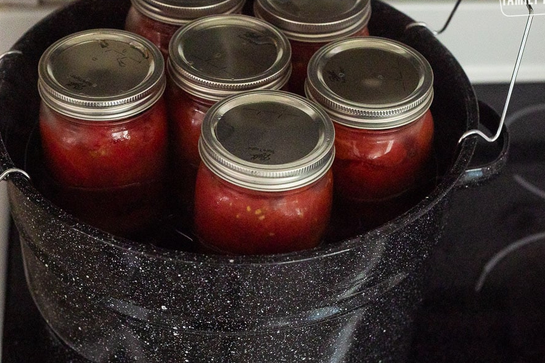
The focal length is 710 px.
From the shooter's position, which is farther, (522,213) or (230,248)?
(522,213)

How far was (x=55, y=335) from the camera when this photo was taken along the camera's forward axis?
0.56m

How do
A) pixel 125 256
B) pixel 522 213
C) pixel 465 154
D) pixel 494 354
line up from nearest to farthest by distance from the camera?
pixel 125 256 < pixel 465 154 < pixel 494 354 < pixel 522 213

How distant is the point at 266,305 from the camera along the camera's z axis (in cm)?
44

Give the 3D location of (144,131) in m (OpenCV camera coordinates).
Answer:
(-0.09, -0.04, 0.50)

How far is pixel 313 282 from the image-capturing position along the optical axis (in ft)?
1.43

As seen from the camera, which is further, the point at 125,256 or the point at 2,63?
the point at 2,63

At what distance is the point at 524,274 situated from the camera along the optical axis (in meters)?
0.73

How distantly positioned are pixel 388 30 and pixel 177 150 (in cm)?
24

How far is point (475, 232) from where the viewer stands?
2.50ft

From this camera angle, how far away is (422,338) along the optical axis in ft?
2.21

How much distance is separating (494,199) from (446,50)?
0.26 metres

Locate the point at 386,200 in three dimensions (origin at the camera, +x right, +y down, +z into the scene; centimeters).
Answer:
(9, 1, 54)

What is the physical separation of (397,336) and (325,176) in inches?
6.7

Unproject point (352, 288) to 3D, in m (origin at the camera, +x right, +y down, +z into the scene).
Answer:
(0.05, 0.07, 0.46)

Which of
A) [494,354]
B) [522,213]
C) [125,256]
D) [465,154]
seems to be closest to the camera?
[125,256]

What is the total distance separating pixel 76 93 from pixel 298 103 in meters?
0.15

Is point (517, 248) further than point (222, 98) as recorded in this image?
Yes

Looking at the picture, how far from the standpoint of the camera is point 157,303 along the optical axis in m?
0.44

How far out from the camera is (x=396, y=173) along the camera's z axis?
20.7 inches

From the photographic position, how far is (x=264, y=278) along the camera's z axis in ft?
1.37

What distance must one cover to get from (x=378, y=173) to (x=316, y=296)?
0.39 feet

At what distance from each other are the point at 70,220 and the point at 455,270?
0.44 meters
